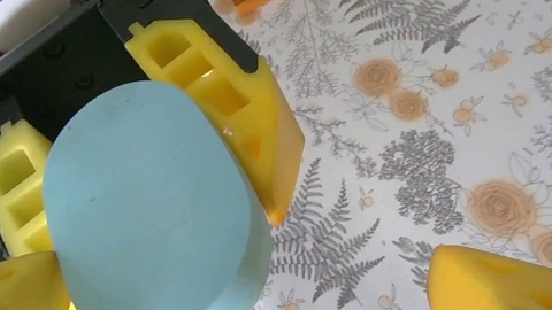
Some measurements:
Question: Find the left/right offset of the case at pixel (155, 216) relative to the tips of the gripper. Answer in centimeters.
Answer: Left 1.8 cm

